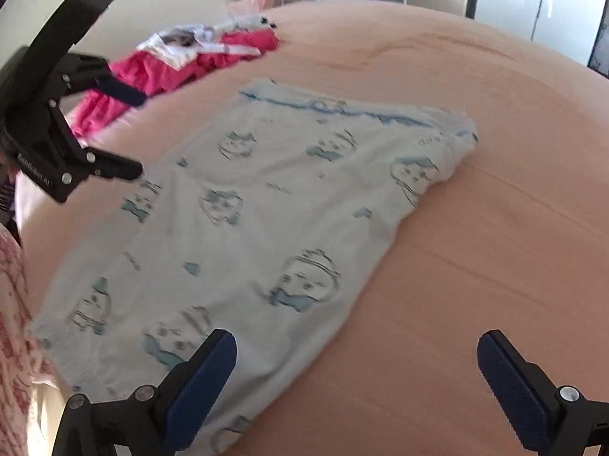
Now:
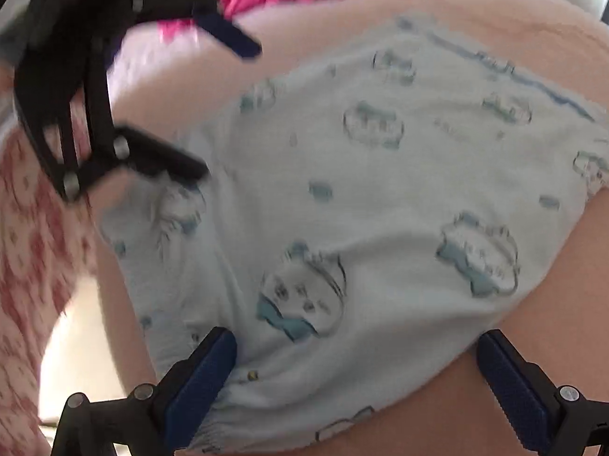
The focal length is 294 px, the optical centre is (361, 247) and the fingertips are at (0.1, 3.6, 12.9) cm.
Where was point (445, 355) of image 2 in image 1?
[295, 368]
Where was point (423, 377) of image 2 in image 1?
[280, 388]
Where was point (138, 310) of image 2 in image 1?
[70, 382]
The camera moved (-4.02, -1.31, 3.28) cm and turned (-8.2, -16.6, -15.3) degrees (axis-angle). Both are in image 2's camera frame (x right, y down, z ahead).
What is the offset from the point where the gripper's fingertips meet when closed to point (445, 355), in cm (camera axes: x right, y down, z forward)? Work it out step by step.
Match in image 1: (295, 368)
Lens distortion: too large to triangulate
Depth by eye: about 11.6 cm
Right of the camera: about 3.6 cm
Down from the camera: about 4.7 cm
Offset = (right, down, depth) - fingertips = (3.6, 4.7, 11.6) - (0.1, 3.6, 12.9) = (3.5, 1.1, -1.3) cm
Between the fingers? maybe
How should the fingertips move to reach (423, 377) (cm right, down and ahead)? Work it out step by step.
Match in image 1: (280, 388)
Lens distortion: too large to triangulate
Depth by eye: about 11.2 cm
Right of the camera: about 2.6 cm
Down from the camera: about 5.4 cm
Offset = (right, down, depth) - fingertips = (2.6, 5.4, 11.2) - (0.1, 3.6, 12.9) = (2.5, 1.8, -1.7) cm
Between the fingers? maybe
